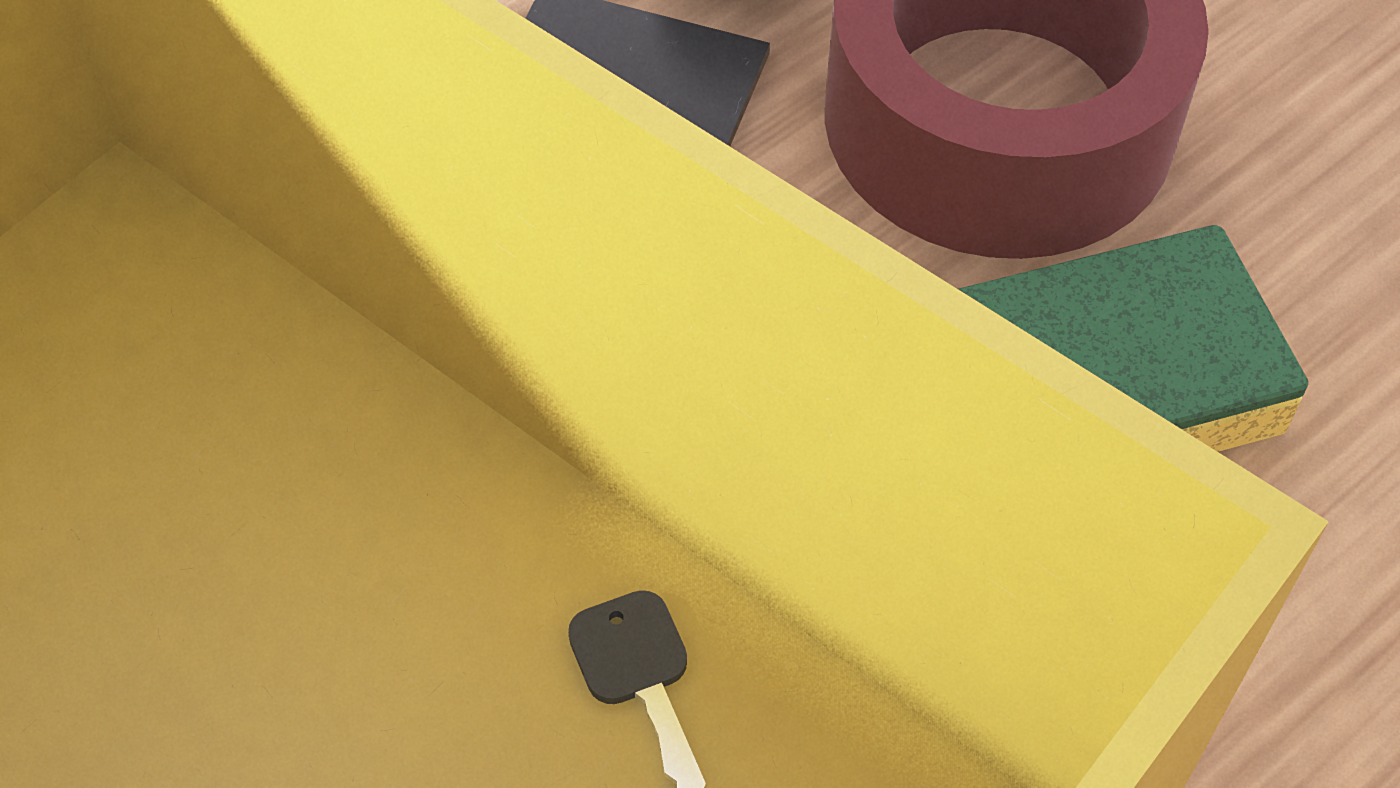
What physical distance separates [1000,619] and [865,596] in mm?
48

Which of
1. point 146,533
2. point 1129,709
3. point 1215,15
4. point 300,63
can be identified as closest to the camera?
point 1129,709

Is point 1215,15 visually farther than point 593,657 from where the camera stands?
Yes

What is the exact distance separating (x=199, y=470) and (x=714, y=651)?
6.07 inches

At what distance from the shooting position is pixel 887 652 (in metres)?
0.52

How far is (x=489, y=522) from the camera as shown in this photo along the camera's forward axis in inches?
22.20

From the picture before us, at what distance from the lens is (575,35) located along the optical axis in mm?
659

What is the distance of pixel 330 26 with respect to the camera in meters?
0.49

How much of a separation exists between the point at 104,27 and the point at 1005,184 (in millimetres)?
261

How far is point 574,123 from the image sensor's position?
1.447 feet

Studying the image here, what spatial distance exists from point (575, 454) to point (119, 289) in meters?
0.15

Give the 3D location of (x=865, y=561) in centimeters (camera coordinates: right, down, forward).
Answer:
(4.0, 4.0, 49.3)

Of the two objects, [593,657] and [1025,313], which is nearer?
[593,657]

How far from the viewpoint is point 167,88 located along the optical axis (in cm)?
58.0

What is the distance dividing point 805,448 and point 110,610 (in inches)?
7.97

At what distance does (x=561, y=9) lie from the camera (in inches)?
26.19

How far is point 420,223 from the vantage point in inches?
20.84

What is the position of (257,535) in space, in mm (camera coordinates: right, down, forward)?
(-121, 39, 561)

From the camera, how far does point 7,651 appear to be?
1.776 feet

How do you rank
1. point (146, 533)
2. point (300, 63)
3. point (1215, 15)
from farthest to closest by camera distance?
point (1215, 15) → point (146, 533) → point (300, 63)

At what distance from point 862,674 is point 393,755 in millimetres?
124

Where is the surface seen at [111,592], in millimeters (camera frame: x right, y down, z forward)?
(-159, 54, 551)
